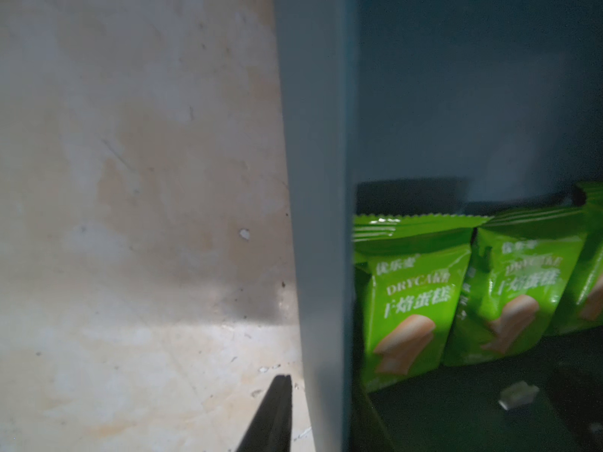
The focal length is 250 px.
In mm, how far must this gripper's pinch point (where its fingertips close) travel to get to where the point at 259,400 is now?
49

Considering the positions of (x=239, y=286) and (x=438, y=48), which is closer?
(x=438, y=48)

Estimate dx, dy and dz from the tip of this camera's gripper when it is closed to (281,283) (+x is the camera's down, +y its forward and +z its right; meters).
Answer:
(-0.030, 0.012, -0.009)

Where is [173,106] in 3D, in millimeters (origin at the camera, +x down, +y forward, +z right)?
(-34, 77, -39)

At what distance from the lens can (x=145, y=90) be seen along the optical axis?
2.95 inches

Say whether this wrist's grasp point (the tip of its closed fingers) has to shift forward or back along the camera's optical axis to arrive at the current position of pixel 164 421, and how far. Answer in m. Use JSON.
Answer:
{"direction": "forward", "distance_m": 0.024}

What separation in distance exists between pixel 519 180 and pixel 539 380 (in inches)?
3.22

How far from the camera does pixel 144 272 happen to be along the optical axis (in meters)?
0.093

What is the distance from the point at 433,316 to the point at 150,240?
0.346ft

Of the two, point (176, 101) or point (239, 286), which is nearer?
point (176, 101)

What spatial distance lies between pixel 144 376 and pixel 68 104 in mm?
99

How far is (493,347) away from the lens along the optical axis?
106 mm

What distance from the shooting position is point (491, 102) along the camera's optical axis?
0.291 ft

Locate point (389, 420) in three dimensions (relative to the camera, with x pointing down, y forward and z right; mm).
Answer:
(71, 96, 34)

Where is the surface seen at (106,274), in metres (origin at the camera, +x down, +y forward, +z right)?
(0.016, 0.090, -0.069)

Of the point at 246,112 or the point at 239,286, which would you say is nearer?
the point at 246,112

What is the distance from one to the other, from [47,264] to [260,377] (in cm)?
9.4

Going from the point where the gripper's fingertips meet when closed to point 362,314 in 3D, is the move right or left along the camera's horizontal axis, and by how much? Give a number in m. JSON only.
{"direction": "right", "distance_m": 0.020}

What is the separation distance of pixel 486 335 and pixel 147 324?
13.7 cm

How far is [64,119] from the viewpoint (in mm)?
73

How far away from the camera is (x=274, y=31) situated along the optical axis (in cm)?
7.6

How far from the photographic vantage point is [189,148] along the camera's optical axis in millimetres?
82

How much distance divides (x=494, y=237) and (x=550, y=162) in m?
0.047

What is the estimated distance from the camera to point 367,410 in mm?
70

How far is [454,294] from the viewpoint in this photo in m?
0.093
